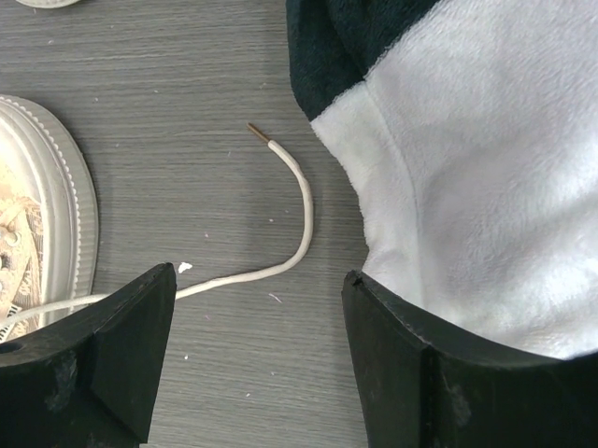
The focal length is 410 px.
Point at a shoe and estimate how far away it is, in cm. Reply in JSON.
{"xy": [12, 203], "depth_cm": 24.7}
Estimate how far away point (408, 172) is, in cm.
15.6
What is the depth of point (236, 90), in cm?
25.9
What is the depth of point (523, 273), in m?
0.119
